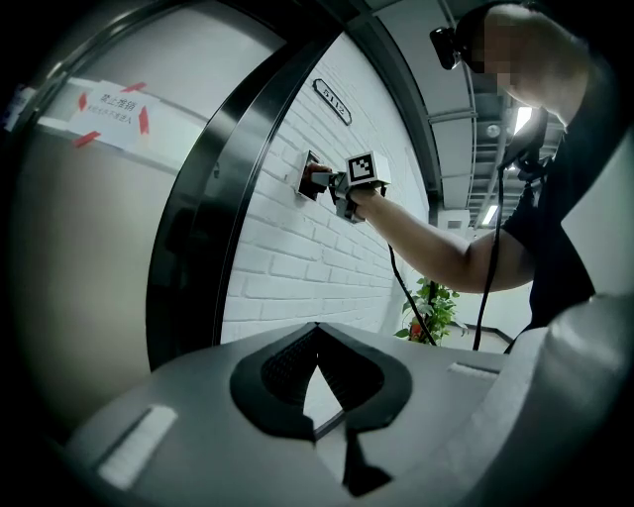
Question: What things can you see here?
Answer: A person, a handheld device with a square marker, a brick wall with a number plate, a door with a taped paper sign, a leafy plant, ceiling lights and black gripper jaws.

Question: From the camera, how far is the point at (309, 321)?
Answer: It's about 511 millimeters away.

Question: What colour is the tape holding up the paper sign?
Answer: Red.

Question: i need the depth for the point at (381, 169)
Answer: Somewhere near 280 millimeters.

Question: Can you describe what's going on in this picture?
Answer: A person in dark clothing, with a device strapped to their head, is reaching toward a small fixture on a painted brick wall beside a door. They hold a piece of equipment with a black-and-white square marker on it. The jaws of a gripper are visible at the bottom, and a leafy plant stands in the background.

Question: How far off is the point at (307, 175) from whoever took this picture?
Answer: I'd say 398 millimeters.

